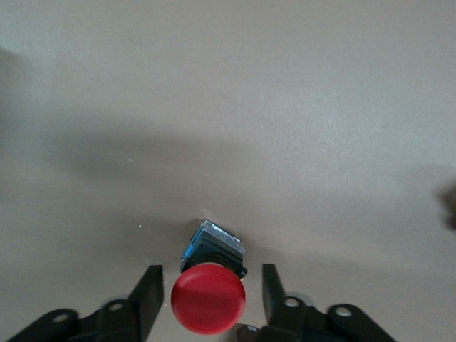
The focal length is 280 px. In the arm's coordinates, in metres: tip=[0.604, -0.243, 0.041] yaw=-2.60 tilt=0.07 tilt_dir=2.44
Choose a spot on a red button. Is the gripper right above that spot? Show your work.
Red button: pixel (209, 298)
Spot straight below the gripper: (212, 278)
Error right in the picture ≈ 0.000 m
Error up in the picture ≈ 0.004 m
Picture right, in the arm's axes = (cos(yaw), sin(yaw)) = (cos(-2.60), sin(-2.60)) = (-0.857, -0.516)
Picture up, in the arm's axes = (-sin(yaw), cos(yaw)) = (0.516, -0.857)
Move = error right · picture right + error up · picture up = 0.000 · (-0.857, -0.516) + 0.004 · (0.516, -0.857) = (0.002, -0.003) m
Goal = tip + move = (0.604, -0.243) + (0.002, -0.003) = (0.606, -0.246) m
Distance to move = √(0.002² + (-0.003)²) = 0.004 m
Lined up (within 0.02 m)? 0.004 < 0.02, so yes
